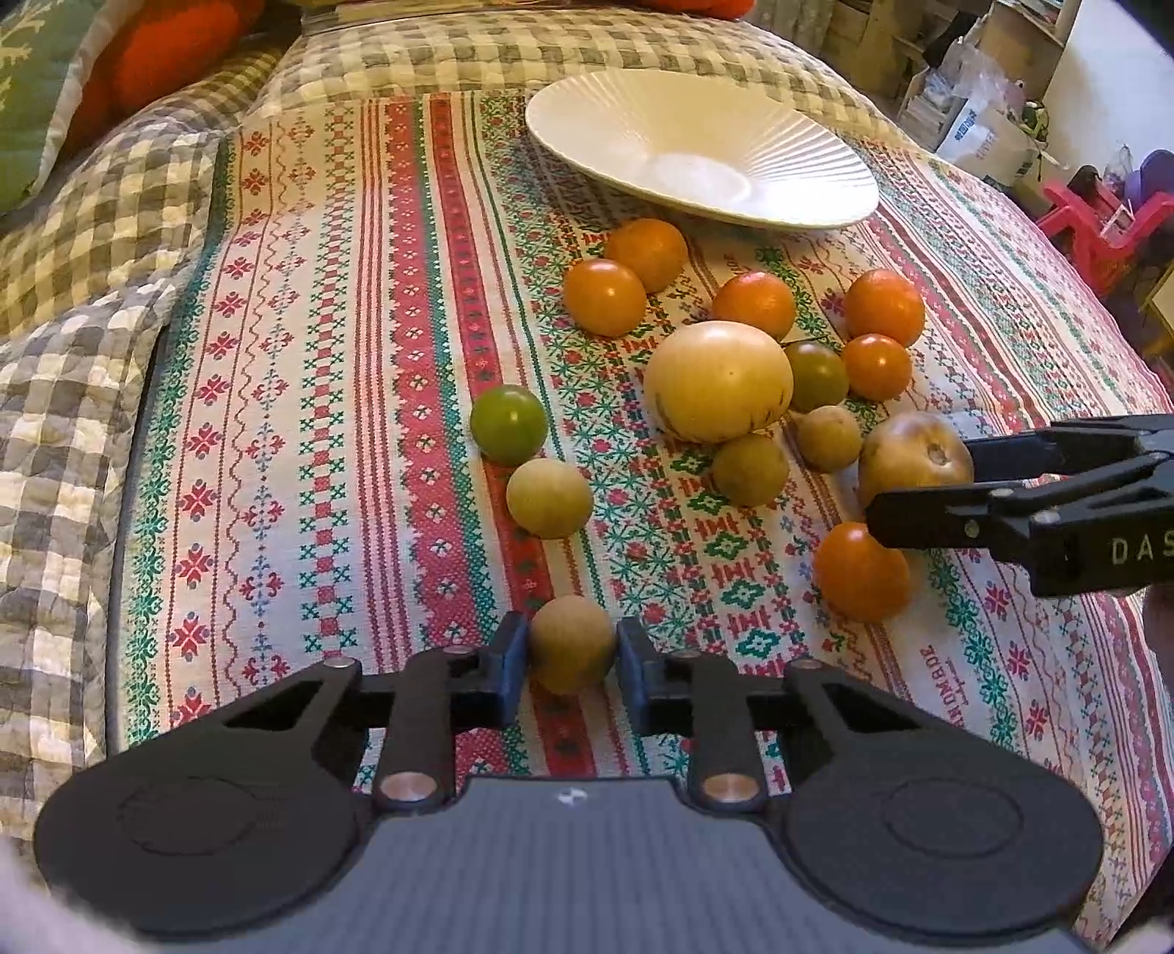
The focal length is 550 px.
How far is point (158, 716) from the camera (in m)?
0.14
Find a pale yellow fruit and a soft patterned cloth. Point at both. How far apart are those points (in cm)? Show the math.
Pale yellow fruit: pixel (548, 494), depth ~ 17.4 cm
Soft patterned cloth: pixel (389, 253), depth ~ 25.3 cm
Offset in the image plane ~ 15.4 cm
Depth offset = 25.3 - 17.4 = 7.9 cm
Straight-line distance = sqrt(offset in the image plane**2 + depth offset**2) = sqrt(15.4**2 + 7.9**2) = 17.3 cm
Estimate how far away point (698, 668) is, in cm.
9.5
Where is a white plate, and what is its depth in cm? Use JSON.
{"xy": [711, 147], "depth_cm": 30.8}
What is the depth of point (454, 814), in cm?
5.5
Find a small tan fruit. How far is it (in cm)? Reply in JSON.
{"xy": [829, 432], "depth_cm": 19.1}
